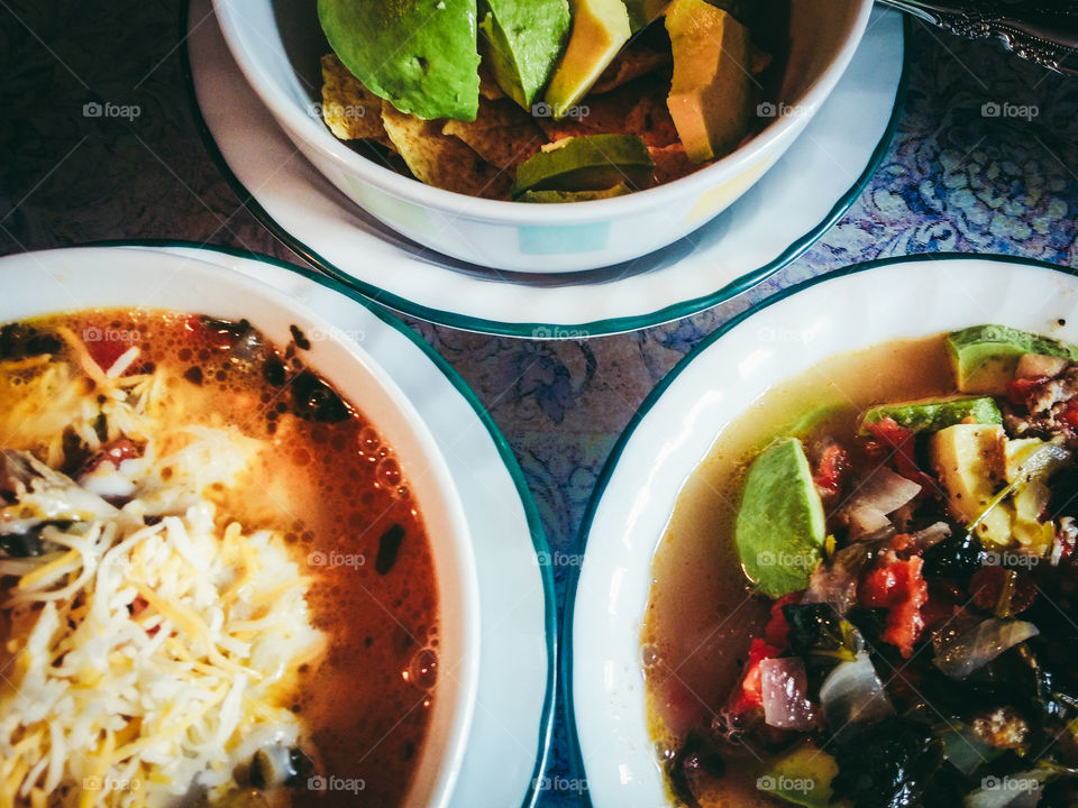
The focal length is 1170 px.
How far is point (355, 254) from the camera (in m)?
0.263
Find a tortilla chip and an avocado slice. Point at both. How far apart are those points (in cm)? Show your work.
Tortilla chip: pixel (622, 113), depth ≈ 26.3 cm
Avocado slice: pixel (779, 520), depth ≈ 28.4 cm
Offset across the image ≈ 10.1 cm
Depth offset = 28.4 − 26.3 = 2.1 cm
Distance = √(offset across the image² + depth offset²) = √(10.1² + 2.1²) = 10.3 cm
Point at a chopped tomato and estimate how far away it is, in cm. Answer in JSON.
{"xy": [898, 599], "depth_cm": 27.9}
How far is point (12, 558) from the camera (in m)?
0.242
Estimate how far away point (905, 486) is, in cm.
28.7
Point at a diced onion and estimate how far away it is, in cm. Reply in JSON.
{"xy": [981, 645], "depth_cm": 27.2}
